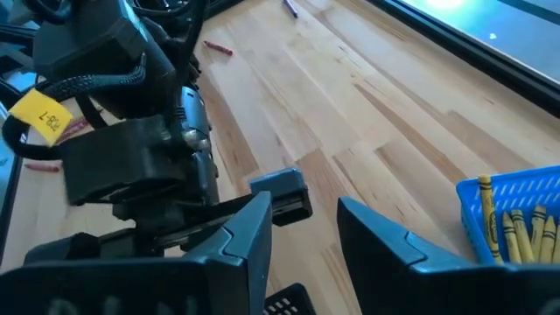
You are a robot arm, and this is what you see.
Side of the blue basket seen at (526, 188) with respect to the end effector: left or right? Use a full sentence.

To grasp the blue basket seen at (526, 188), the jaws have to slide right.

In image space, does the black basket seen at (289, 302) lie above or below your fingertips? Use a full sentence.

The black basket seen at (289, 302) appears below the fingertips in the image.

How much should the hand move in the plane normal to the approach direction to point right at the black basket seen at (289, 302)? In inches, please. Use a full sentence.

The alignment correction needed for the black basket seen at (289, 302) in the end effector's frame is 0.3 in to the left and 5.6 in down.

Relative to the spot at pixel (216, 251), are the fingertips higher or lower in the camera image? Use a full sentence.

The fingertips are higher in the camera image.

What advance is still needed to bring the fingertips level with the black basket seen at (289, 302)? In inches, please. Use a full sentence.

The remaining forward travel before the fingers are even with the black basket seen at (289, 302) is 3.4 in.

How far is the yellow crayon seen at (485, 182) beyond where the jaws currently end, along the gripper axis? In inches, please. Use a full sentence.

The remaining forward travel before the fingers are even with the yellow crayon seen at (485, 182) is 4.6 in.

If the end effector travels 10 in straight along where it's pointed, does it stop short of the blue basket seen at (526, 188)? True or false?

false

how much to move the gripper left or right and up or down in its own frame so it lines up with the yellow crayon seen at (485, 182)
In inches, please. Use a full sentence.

The sideways and vertical offset from the gripper's axis to the yellow crayon seen at (485, 182) is 6.1 in to the right and 1.8 in down.

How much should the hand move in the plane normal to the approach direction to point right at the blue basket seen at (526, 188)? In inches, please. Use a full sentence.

The sideways and vertical offset from the gripper's axis to the blue basket seen at (526, 188) is 7.9 in to the right and 2.2 in down.

